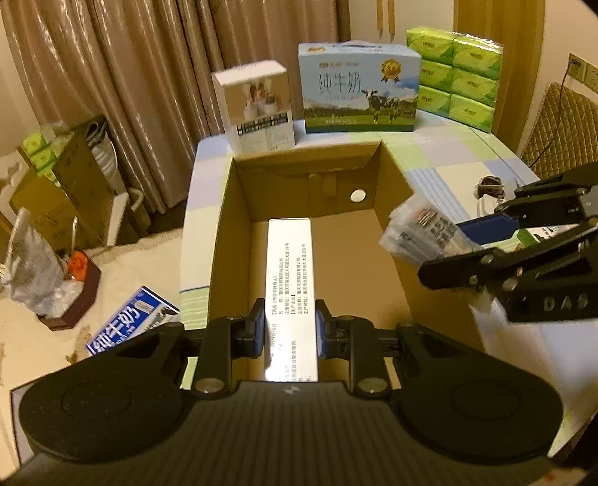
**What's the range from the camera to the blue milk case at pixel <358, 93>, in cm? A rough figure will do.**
approximately 56 cm

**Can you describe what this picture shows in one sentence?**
A black robot gripper holds a long white printed box over an open cardboard box on a table, while another black robot arm at the right is by a clear plastic packet and other packages stand at the back.

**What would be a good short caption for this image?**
A robot gripper handles a slim white box above an open carton on a checked tablecloth.

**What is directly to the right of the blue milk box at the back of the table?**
A stack of green packs

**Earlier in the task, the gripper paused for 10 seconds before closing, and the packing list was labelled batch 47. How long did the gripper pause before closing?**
It paused for 10 seconds.

